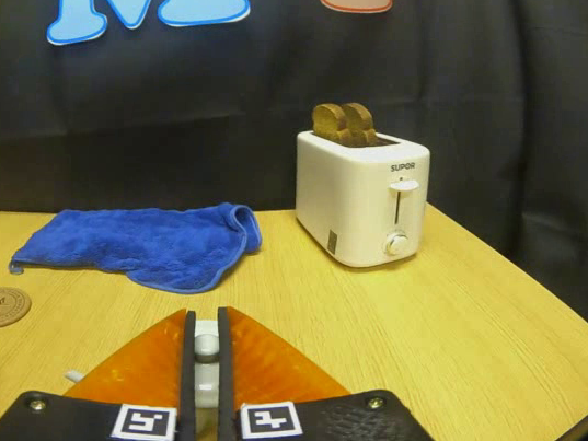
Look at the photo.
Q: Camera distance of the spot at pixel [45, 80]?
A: The camera is 47 cm from the spot at pixel [45, 80].
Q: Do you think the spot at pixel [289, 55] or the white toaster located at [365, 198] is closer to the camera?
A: The white toaster located at [365, 198].
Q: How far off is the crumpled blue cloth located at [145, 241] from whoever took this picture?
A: About 47 cm from the camera.
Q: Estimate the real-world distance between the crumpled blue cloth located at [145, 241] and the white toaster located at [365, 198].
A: roughly 31 cm
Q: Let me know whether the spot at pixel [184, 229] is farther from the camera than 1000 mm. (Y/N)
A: N.
